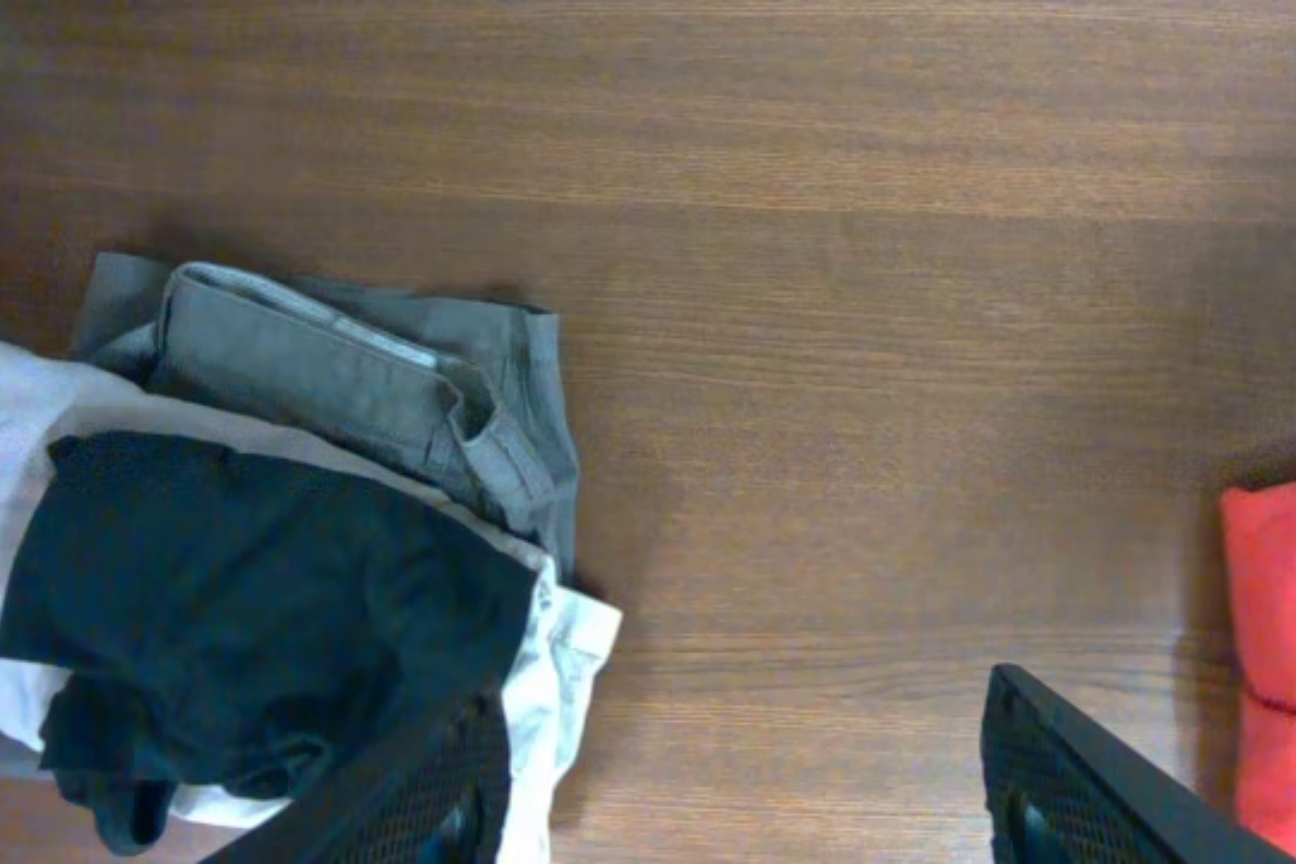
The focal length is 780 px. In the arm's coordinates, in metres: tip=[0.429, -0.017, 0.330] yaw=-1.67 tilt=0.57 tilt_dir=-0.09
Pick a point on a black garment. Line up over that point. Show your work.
Black garment: at (265, 603)
Where the gripper would land: (751, 562)
Error right in the image ≈ -0.201 m
Error up in the image ≈ -0.014 m
Image right, in the arm's axes = (cos(yaw), sin(yaw)) = (cos(-1.67), sin(-1.67)) = (-0.099, -0.995)
Image up, in the arm's axes = (-sin(yaw), cos(yaw)) = (0.995, -0.099)
Move = error right * image right + error up * image up = -0.201 * (-0.099, -0.995) + (-0.014) * (0.995, -0.099) = (0.006, 0.201) m
New position = tip + move = (0.429, -0.017) + (0.006, 0.201) = (0.435, 0.184) m
Distance to move = sqrt(0.006^2 + 0.201^2) = 0.201 m
Already lined up (within 0.02 m)? 0.201 >= 0.02, so no
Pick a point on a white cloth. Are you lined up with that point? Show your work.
White cloth: at (54, 399)
Where the gripper would land: (751, 562)
Error right in the image ≈ -0.295 m
Error up in the image ≈ 0.069 m
Image right, in the arm's axes = (cos(yaw), sin(yaw)) = (cos(-1.67), sin(-1.67)) = (-0.099, -0.995)
Image up, in the arm's axes = (-sin(yaw), cos(yaw)) = (0.995, -0.099)
Move = error right * image right + error up * image up = -0.295 * (-0.099, -0.995) + 0.069 * (0.995, -0.099) = (0.098, 0.287) m
New position = tip + move = (0.429, -0.017) + (0.098, 0.287) = (0.527, 0.270) m
Distance to move = sqrt(0.098^2 + 0.287^2) = 0.303 m
Lined up (within 0.02 m)? 0.303 >= 0.02, so no
